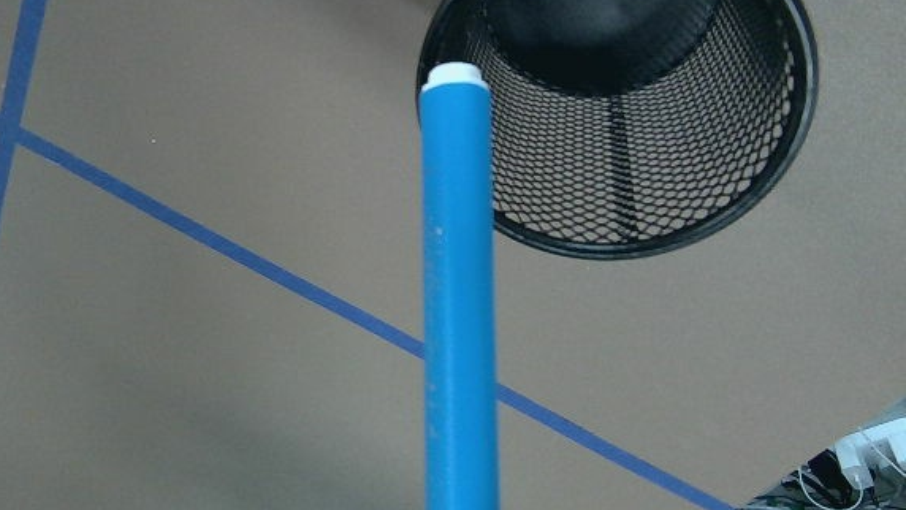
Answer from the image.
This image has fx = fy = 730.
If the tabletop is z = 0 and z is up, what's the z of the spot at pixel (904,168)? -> ~0 millimeters
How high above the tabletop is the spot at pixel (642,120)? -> ~30 millimeters
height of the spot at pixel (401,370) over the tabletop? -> ~0 millimeters
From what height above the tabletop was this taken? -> ~265 millimeters
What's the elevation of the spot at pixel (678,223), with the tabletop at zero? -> ~93 millimeters
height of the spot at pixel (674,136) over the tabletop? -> ~49 millimeters
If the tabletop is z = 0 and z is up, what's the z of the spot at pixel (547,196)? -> ~77 millimeters
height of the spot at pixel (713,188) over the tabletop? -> ~86 millimeters
